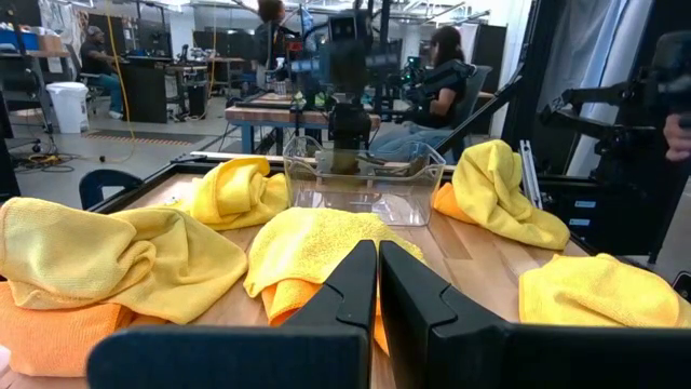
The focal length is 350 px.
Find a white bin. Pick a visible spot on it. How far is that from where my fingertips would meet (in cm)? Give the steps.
Where the fingertips would meet: at (380, 258), depth ≈ 11.0 cm
White bin: at (68, 92), depth ≈ 364.4 cm
Ahead = object depth − fingertip depth = 364.4 − 11.0 = 353.4 cm
Right of the fingertips ≈ -295.5 cm
Down from the fingertips ≈ -112.8 cm
Total distance = √(ahead² + right² + down²) = √(353.4² + (-295.5)² + (-112.8)²) = 474.3 cm
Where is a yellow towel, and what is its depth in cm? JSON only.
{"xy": [140, 258], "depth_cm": 33.1}
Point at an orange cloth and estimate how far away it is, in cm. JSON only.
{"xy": [49, 338], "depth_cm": 26.2}
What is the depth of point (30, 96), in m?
3.225
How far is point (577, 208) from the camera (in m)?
0.780
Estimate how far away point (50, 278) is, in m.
0.275
